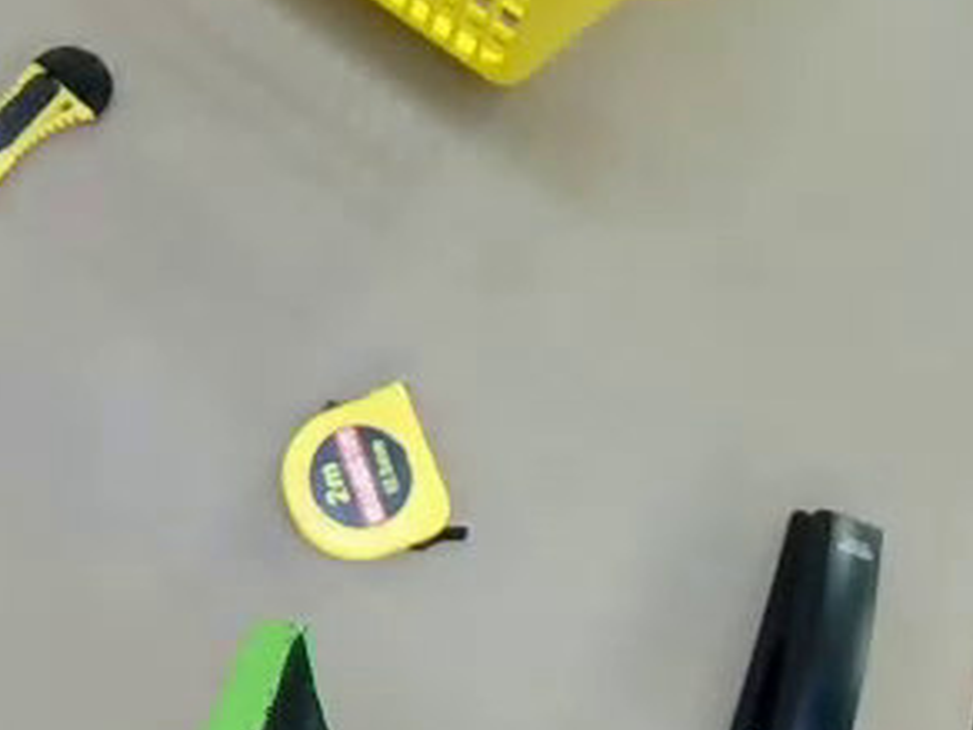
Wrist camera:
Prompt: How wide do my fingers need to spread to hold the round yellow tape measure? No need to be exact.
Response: 55 mm

